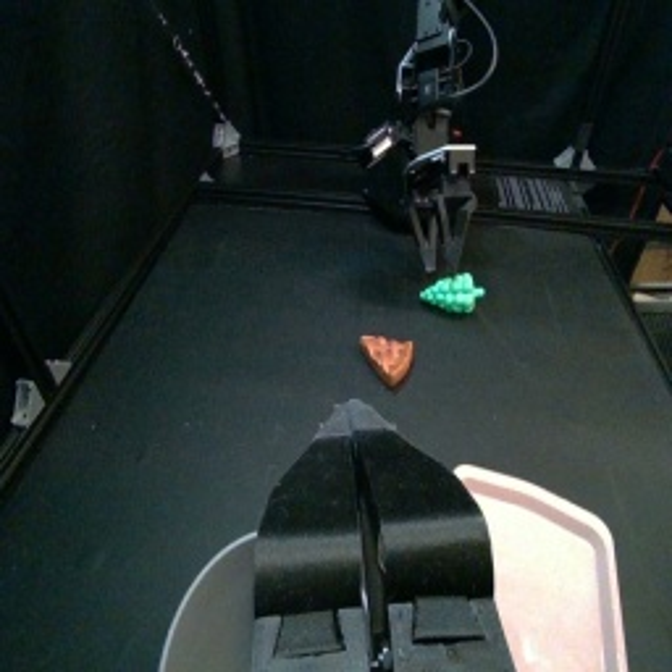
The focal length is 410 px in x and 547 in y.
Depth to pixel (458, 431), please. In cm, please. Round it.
~49 cm
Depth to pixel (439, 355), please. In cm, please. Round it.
~57 cm
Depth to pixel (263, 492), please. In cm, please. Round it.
~45 cm
